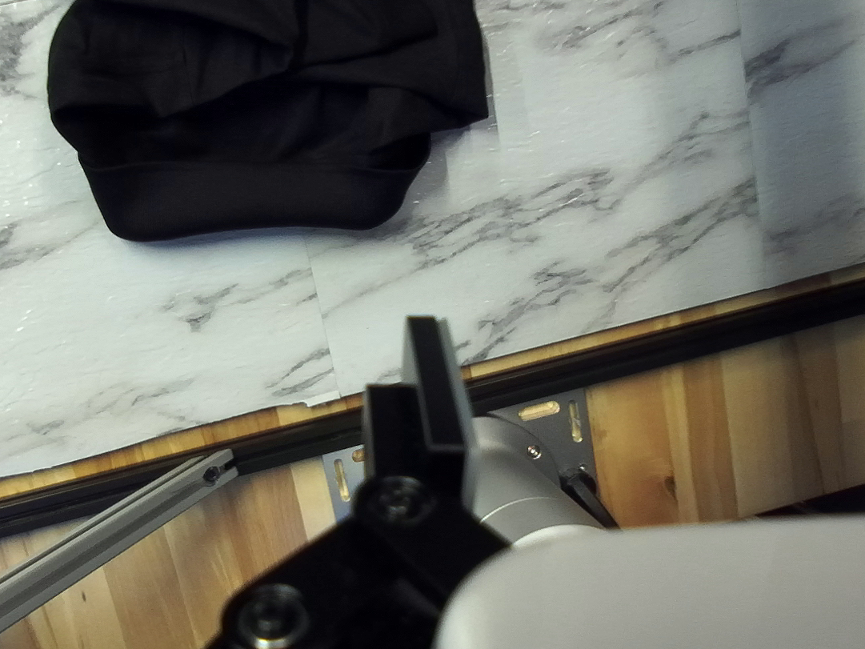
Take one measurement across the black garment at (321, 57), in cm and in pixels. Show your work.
True size: about 25.1 cm
Edges: (50, 73), (481, 49)
Size in the image = sqrt((481 - 50)^2 + (73 - 49)^2) = 432 px
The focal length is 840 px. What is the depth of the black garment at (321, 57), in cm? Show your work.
Depth = focal length * true size / size in the image = 840 * 25.1 / 432 = 48.8 cm
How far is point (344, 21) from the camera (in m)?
0.48
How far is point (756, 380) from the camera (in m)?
0.60
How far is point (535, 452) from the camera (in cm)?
53.1
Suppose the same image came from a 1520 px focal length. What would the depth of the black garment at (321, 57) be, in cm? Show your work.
Depth = focal length * true size / size in the image = 1520 * 25.1 / 432 = 88.3 cm
